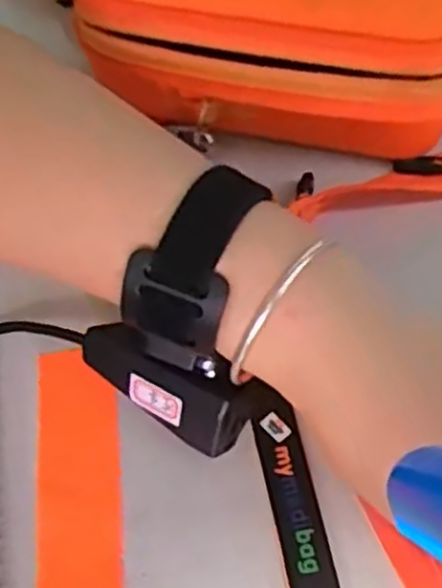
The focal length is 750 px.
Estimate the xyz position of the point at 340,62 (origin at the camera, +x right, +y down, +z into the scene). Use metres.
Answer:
(0.051, -0.098, 0.338)

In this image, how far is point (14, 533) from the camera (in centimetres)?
29.4

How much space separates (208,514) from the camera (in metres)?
0.289

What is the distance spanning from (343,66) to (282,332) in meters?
0.149

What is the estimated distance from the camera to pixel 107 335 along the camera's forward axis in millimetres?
303

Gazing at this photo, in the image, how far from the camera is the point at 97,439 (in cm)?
31.2

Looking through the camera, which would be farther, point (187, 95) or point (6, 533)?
point (187, 95)

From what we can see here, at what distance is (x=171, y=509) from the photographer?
293mm

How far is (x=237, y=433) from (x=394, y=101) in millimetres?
163

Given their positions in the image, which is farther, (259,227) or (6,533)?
(6,533)

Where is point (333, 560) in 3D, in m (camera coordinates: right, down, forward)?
(0.042, 0.099, 0.268)

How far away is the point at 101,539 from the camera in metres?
0.286

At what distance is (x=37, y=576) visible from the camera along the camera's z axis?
0.282 metres

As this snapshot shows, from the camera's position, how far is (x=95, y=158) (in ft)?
0.978

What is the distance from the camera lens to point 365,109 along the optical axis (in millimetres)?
346

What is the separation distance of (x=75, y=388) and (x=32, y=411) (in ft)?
0.069

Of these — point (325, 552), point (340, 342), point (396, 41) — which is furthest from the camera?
point (396, 41)

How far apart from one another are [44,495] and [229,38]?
0.699ft

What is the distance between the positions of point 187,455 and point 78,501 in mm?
48

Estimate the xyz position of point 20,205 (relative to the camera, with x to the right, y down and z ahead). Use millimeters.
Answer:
(-79, -34, 301)

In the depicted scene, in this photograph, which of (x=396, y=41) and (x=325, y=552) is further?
(x=396, y=41)

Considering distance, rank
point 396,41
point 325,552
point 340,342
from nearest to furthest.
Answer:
point 340,342 < point 325,552 < point 396,41

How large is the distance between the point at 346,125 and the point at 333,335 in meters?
0.144
